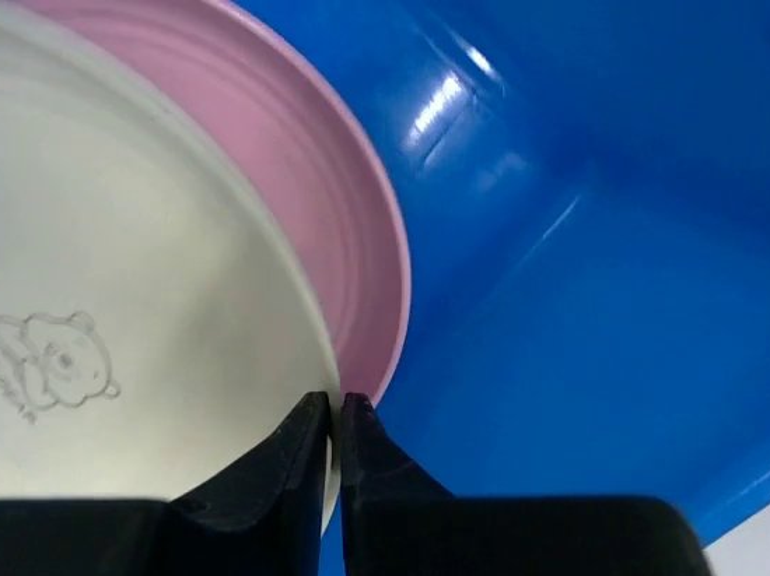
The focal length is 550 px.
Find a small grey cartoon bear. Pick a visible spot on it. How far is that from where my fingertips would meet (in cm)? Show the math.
Where the fingertips would meet: at (344, 403), depth ≈ 14.9 cm
Small grey cartoon bear: at (59, 360), depth ≈ 16.8 cm
Forward = object depth - fingertip depth = 16.8 - 14.9 = 1.9 cm
Right of the fingertips ≈ -8.9 cm
Down from the fingertips ≈ -1.1 cm
Total distance = sqrt(forward^2 + right^2 + down^2) = sqrt(1.9^2 + (-8.9)^2 + (-1.1)^2) = 9.2 cm
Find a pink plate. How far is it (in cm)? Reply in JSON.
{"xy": [261, 101], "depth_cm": 17.7}
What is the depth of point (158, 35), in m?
0.16
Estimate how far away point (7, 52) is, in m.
0.13
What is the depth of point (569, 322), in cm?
21.0
